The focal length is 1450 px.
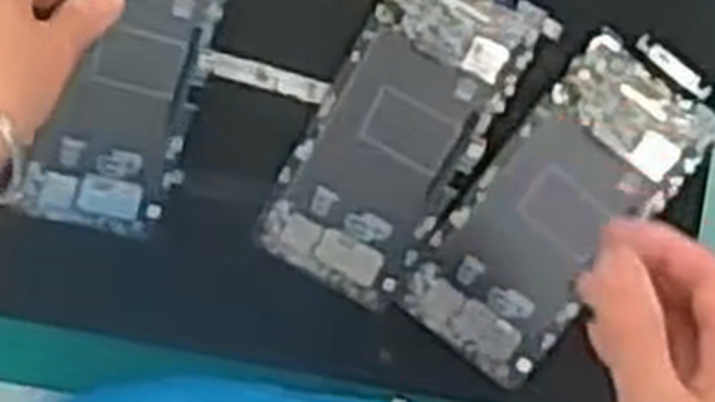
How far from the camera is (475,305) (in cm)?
67.1

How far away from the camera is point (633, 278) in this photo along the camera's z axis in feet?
1.635

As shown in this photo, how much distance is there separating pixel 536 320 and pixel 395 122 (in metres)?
0.110

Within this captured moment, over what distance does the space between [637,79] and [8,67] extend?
287mm

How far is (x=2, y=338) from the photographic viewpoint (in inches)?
25.31

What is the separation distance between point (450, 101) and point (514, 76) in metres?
0.031

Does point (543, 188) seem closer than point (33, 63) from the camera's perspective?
No

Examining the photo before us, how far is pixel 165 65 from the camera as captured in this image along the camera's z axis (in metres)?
0.650

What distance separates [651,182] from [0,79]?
0.297m

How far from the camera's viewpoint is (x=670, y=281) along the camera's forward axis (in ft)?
1.709

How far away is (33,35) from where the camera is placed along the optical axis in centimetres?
56.6

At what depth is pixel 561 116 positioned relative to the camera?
2.203 feet

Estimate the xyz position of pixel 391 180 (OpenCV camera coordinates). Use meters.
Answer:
(0.015, -0.009, 0.668)

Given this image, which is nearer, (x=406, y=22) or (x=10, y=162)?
(x=10, y=162)

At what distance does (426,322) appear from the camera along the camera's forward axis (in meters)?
0.670

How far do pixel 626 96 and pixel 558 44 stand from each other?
3.8 cm

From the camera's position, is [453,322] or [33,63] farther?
[453,322]

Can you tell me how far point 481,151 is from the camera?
670 millimetres

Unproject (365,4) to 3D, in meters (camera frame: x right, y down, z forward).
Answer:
(0.004, -0.090, 0.665)

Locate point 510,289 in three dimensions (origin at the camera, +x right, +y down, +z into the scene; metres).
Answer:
(0.069, 0.039, 0.672)

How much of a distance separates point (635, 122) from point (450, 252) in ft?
0.337
